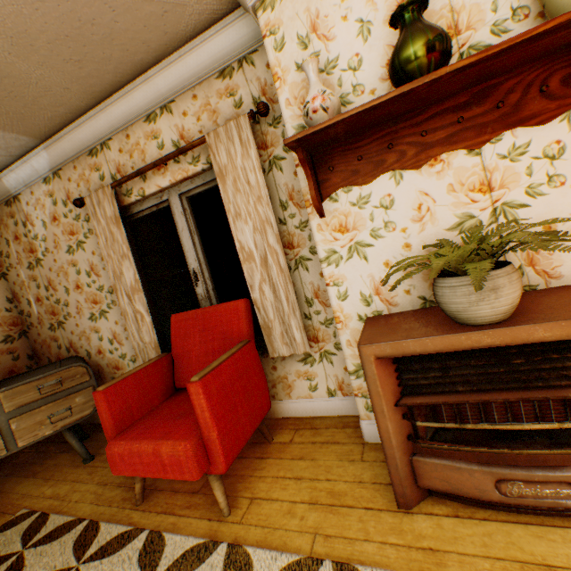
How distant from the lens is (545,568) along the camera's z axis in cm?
110

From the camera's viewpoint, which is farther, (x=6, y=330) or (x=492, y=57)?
(x=6, y=330)

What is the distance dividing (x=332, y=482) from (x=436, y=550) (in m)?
0.64

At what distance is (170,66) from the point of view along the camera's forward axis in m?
2.30

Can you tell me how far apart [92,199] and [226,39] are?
1907 millimetres

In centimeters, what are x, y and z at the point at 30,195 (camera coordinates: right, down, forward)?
(-298, -105, 334)

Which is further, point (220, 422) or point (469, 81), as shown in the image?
point (220, 422)

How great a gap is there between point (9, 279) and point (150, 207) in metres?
2.59

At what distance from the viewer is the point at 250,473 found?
2.04m

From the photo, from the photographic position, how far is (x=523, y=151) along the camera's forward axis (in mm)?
1448

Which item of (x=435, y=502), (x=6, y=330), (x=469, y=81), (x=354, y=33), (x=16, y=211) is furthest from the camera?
(x=6, y=330)

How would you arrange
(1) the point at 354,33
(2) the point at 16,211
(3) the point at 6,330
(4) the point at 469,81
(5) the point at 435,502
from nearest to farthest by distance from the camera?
(4) the point at 469,81 < (5) the point at 435,502 < (1) the point at 354,33 < (2) the point at 16,211 < (3) the point at 6,330

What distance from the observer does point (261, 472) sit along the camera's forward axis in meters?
2.01

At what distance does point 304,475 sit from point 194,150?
8.74 feet

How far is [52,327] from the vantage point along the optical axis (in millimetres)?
3658

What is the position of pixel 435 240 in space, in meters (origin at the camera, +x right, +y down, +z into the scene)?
(0.80, -0.24, 1.52)

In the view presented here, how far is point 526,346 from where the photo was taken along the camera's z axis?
4.04 ft

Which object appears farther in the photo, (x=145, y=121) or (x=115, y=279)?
(x=115, y=279)

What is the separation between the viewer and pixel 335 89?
1.70 metres

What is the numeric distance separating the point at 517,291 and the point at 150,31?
2.78m

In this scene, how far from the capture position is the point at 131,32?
78.5 inches

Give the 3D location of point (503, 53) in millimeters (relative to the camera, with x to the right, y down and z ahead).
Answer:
(918, -974, 1201)

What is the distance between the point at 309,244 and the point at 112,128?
7.19 feet
